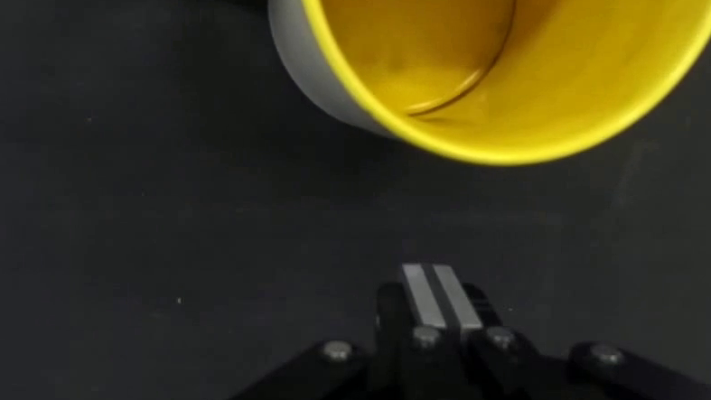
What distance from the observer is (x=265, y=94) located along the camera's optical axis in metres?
0.20

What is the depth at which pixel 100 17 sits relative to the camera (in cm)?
19.0

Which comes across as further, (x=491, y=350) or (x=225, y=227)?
(x=225, y=227)

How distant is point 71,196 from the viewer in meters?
0.20

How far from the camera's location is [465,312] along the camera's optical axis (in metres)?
0.14

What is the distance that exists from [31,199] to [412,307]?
0.435 feet

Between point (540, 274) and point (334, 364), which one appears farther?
point (540, 274)

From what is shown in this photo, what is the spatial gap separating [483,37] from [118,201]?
0.437ft

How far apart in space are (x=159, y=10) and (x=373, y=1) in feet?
0.22

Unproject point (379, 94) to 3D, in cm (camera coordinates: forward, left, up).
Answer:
(20.9, -0.8, 3.5)

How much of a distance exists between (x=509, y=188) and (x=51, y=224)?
15.8cm

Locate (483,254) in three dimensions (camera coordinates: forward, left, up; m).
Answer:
(0.228, -0.046, -0.020)

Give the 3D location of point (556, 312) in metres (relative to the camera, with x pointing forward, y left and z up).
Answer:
(0.238, -0.075, -0.043)

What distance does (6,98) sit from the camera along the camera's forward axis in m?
0.19

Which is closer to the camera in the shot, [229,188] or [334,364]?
[334,364]

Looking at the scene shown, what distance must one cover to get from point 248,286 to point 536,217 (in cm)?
10.6

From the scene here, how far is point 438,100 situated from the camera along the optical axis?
0.21 meters

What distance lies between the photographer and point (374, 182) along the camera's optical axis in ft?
0.71

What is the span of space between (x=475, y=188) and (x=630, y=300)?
0.254 ft

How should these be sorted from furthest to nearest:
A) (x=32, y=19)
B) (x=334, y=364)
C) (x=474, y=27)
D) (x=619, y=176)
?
(x=619, y=176) → (x=474, y=27) → (x=32, y=19) → (x=334, y=364)

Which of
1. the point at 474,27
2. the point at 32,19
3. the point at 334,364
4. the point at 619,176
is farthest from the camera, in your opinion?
the point at 619,176

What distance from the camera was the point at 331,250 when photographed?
21.7 cm

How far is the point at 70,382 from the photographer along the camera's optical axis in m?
0.21
